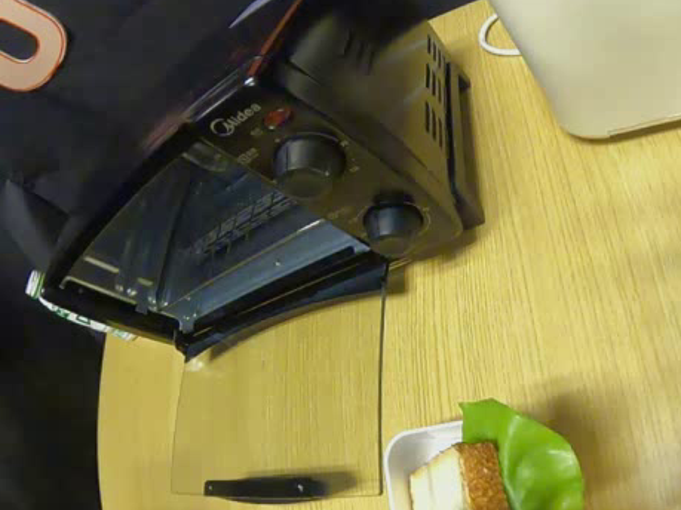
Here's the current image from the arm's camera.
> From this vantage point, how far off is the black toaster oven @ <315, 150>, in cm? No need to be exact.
23 centimetres
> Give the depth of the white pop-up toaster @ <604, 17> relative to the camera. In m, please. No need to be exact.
0.20 metres
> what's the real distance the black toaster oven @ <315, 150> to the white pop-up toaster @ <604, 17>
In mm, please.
164 millimetres
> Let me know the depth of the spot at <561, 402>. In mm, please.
226 millimetres
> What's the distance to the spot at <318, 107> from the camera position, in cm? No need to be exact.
22 centimetres
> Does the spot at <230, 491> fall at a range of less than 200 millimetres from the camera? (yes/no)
no
